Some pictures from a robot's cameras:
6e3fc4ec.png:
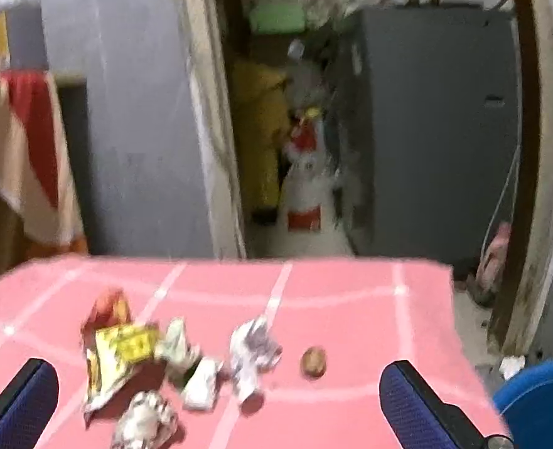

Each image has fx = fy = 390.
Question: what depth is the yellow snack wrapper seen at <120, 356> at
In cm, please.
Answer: 21.2

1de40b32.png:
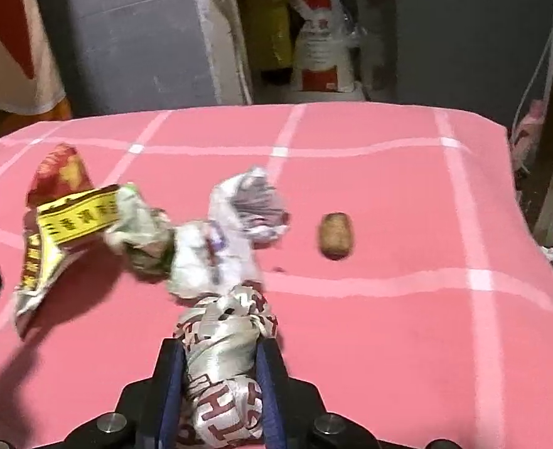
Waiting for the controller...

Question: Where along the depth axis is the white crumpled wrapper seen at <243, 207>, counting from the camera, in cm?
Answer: 16.6

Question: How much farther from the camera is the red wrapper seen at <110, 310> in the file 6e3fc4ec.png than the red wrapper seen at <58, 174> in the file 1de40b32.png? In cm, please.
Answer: 7.2

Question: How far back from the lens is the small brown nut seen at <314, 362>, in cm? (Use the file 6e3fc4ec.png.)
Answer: 23.6

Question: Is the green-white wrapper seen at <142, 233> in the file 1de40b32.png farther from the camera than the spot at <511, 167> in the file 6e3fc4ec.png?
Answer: nope

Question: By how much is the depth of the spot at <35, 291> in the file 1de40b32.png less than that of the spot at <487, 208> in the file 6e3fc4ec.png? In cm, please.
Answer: 92.8

